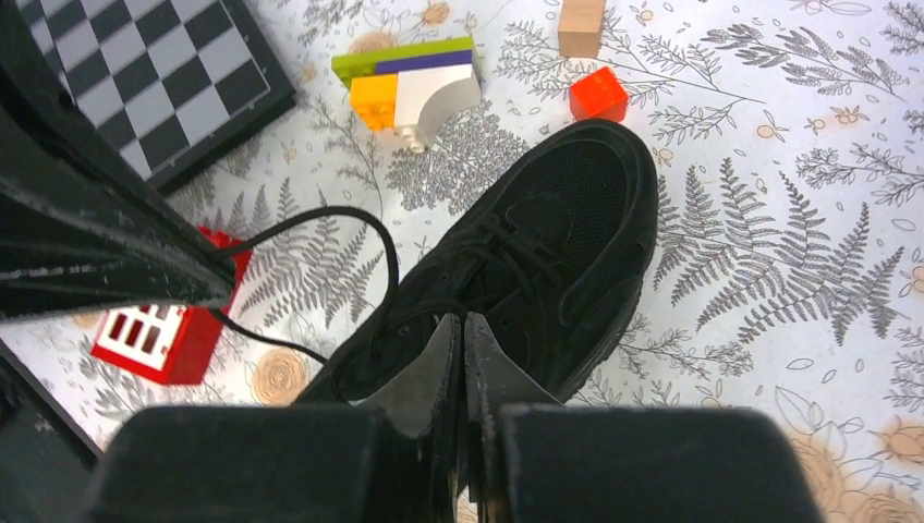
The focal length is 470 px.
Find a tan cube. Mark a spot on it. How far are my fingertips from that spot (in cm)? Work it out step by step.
Where the fingertips would meet: pixel (463, 325), depth ≈ 14.9 cm
Tan cube: pixel (582, 37), depth ≈ 28.9 cm
Forward = object depth − fingertip depth = 28.9 − 14.9 = 14.0 cm
Right of the fingertips ≈ 7.2 cm
Down from the fingertips ≈ -16.0 cm
Distance = √(forward² + right² + down²) = √(14.0² + 7.2² + (-16.0)²) = 22.4 cm
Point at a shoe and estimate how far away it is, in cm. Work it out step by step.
Location: (540, 258)
Opposite edges: (439, 243), (584, 380)
Span in the image = √((584 − 439)² + (380 − 243)²) = 199 px
True span ≈ 9.6 cm
Depth = focal length × true span / span in the image = 470 × 9.6 / 199 = 22.7 cm
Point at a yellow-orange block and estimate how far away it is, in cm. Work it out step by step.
Location: (374, 89)
Opposite edges: (373, 75), (373, 130)
Span in the image = 130 − 75 = 55 px
True span ≈ 3.5 cm
Depth = focal length × true span / span in the image = 470 × 3.5 / 55 = 29.9 cm
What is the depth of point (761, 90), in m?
0.276
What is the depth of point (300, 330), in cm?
30.7
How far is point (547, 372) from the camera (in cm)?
20.0
